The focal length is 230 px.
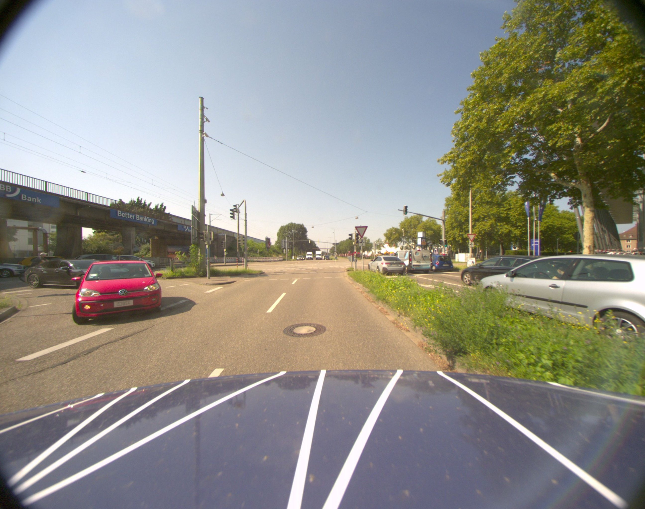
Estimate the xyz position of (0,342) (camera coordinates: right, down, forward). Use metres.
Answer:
(-6.76, 1.78, 4.74)

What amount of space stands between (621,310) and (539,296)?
3.85 feet

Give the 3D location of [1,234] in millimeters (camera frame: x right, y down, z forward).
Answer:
(-30364, -2066, 21347)

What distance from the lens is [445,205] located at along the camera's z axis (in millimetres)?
45995

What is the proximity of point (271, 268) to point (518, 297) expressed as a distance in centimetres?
2305

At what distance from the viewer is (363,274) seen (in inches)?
502

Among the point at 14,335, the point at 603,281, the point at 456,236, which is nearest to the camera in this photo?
the point at 603,281

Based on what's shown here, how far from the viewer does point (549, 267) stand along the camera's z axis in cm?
456

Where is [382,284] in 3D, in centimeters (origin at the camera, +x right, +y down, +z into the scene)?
(218, 104, 843)

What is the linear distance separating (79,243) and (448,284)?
35.3 m

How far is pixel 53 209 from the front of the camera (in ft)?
63.8

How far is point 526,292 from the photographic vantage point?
4.89 metres

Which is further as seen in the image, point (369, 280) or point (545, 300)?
point (369, 280)

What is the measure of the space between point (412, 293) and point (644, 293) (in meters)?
4.07

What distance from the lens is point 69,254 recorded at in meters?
22.7

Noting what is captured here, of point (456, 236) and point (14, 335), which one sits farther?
point (456, 236)

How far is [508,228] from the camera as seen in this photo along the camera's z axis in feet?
126

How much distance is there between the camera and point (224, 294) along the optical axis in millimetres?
9573

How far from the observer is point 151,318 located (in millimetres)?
6162

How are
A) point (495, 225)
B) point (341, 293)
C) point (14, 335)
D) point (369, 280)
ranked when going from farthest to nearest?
point (495, 225), point (369, 280), point (341, 293), point (14, 335)

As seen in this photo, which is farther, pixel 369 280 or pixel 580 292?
pixel 369 280

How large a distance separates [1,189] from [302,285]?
21.7 metres

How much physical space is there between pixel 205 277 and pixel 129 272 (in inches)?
370
